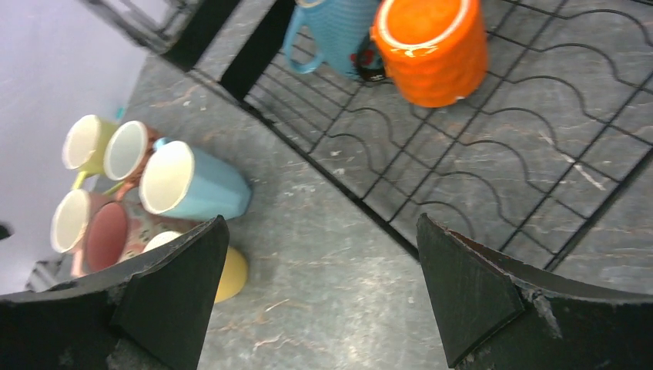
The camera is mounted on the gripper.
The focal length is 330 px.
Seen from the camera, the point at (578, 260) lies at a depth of 26.6 cm.
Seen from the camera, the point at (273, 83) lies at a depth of 45.4 cm.
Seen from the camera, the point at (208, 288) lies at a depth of 12.3 cm.
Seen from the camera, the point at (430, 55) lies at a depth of 25.5 cm.
